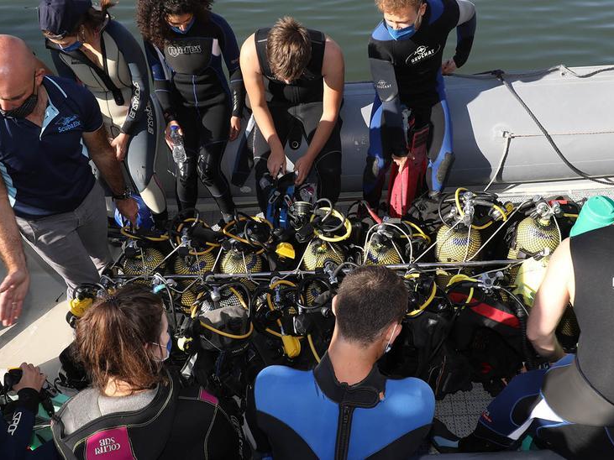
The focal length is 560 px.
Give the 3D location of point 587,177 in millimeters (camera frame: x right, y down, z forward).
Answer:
(1767, -331, 3428)

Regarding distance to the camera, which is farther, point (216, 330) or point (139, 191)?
point (139, 191)

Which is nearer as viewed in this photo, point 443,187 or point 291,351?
point 291,351

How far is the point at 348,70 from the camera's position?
17.6ft

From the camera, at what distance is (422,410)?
1.54 m

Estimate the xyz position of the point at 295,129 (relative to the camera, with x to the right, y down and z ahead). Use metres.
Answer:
(-0.06, -0.55, 3.08)

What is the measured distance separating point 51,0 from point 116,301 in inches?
69.5

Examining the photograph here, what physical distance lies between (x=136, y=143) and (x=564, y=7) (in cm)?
511

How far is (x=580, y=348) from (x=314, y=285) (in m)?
1.14

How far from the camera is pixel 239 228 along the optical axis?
2.83m

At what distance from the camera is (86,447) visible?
1413 millimetres

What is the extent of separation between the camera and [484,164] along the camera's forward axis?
3.33 metres

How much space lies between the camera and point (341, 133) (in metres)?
3.30

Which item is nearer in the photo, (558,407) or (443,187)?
(558,407)

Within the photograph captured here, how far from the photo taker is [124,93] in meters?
3.01

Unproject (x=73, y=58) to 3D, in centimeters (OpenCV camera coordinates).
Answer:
(-115, -85, 282)

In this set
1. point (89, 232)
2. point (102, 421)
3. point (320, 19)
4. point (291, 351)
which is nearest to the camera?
point (102, 421)

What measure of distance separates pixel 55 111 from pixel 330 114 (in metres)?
1.30

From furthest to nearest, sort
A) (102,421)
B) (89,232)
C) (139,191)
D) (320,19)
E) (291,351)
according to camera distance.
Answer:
(320,19) → (139,191) → (89,232) → (291,351) → (102,421)

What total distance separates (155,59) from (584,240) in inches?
91.0

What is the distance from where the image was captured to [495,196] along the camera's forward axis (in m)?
2.85

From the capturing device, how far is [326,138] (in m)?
2.93

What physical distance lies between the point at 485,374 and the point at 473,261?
23.6 inches
